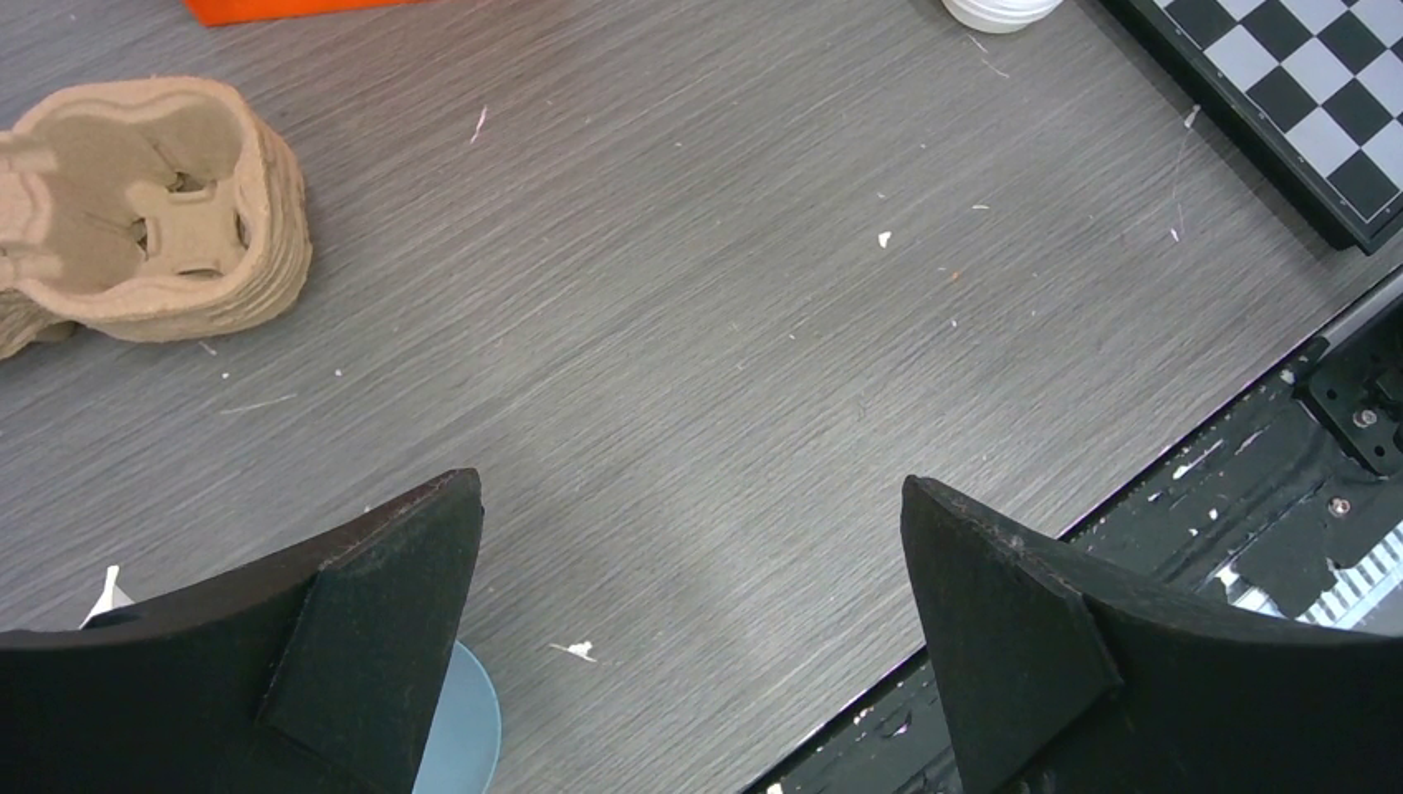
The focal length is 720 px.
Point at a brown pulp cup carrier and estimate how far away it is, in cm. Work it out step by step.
Position in the image: (153, 214)
Endpoints: (133, 82), (159, 340)
Apparent size = sqrt((159 - 133)**2 + (340 - 82)**2) = 259 px
Real size ~ 11.1 cm
Depth = focal length * real size / apparent size = 720 * 11.1 / 259 = 30.9 cm
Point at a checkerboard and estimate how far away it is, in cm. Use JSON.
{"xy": [1297, 58], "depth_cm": 44.4}
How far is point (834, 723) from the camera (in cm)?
35.9
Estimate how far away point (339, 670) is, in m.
0.09
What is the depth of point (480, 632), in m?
0.35
